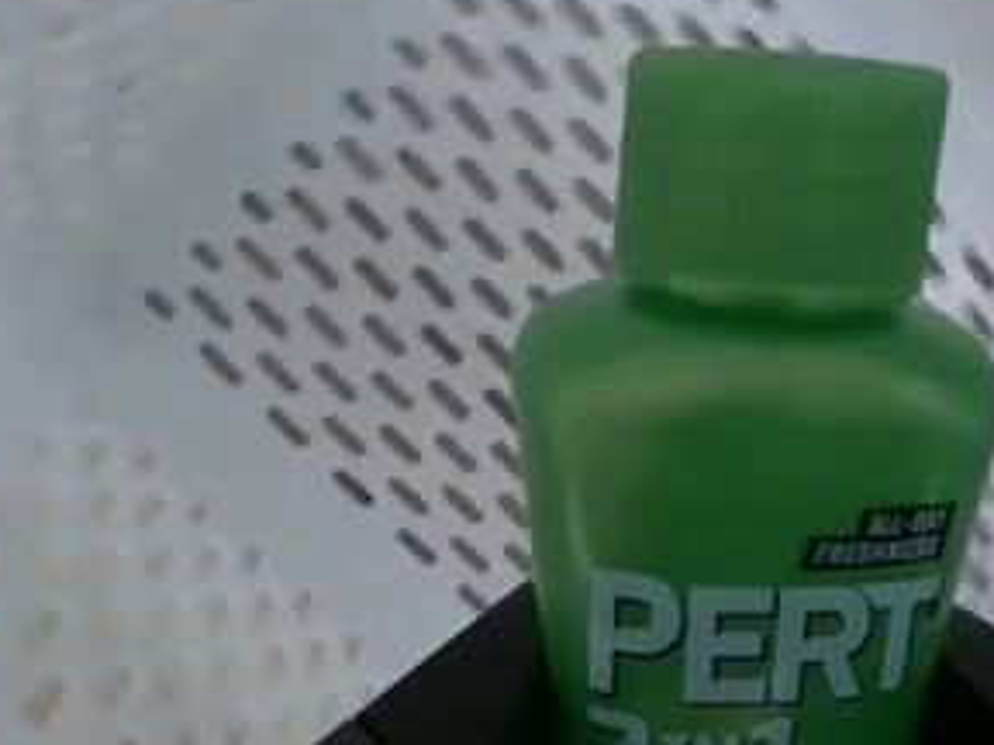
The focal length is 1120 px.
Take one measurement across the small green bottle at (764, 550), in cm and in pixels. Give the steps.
Real size: about 3.2 cm
Opposite edges: (536, 550), (968, 550)
Size in the image = 968 - 536 = 432 px
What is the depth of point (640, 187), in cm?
7.9
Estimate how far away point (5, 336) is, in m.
0.178
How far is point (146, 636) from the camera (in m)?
0.195
